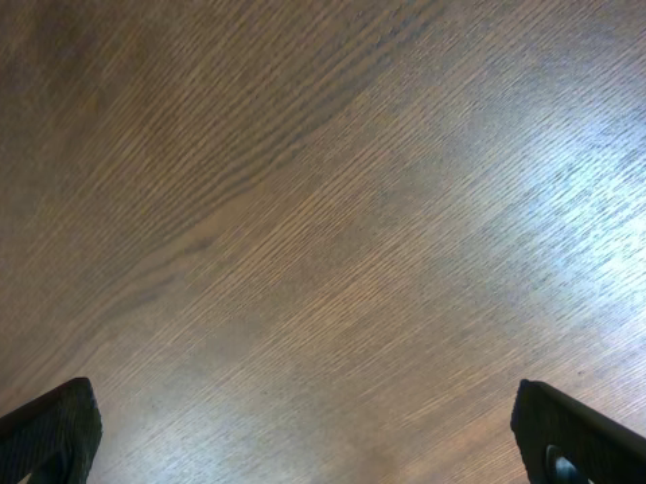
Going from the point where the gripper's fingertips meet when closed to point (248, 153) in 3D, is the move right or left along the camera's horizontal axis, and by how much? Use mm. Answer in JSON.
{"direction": "left", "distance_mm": 36}

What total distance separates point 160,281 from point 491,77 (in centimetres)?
21.4

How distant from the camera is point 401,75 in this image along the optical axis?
0.21 metres

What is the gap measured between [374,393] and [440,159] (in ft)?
0.53

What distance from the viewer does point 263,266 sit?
25.7cm

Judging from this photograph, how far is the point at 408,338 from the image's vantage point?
0.909 ft

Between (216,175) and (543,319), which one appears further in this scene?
(543,319)

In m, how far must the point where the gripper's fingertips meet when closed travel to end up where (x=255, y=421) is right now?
0.24

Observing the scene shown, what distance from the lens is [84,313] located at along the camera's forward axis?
272 mm

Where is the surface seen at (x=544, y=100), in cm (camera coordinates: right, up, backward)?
(11.0, 7.1, -21.8)

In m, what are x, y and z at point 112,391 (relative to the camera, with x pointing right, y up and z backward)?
(-0.146, -0.104, -0.298)

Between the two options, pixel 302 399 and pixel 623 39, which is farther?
pixel 302 399

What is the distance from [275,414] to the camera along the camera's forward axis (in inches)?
12.01

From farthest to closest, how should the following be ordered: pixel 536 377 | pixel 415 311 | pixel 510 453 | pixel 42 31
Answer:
pixel 510 453 > pixel 536 377 > pixel 415 311 > pixel 42 31

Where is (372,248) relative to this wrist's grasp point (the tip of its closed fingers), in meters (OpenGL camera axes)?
(0.031, 0.031, -0.157)

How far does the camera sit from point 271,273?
0.26m

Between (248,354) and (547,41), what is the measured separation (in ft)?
0.79

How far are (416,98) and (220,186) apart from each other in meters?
0.11

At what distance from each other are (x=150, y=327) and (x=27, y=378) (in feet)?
0.34

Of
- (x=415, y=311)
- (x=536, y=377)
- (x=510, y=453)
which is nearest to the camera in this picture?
(x=415, y=311)

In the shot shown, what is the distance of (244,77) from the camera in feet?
0.70

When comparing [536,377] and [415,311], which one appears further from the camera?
[536,377]

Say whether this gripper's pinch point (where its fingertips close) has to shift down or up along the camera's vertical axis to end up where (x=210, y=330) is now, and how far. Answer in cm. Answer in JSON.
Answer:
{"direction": "down", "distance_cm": 2.2}

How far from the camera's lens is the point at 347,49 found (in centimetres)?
20.9

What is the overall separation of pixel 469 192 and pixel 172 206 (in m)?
0.16

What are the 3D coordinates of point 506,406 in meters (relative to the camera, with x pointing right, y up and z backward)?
(0.125, -0.112, -0.300)

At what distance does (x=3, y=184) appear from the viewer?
23.8cm
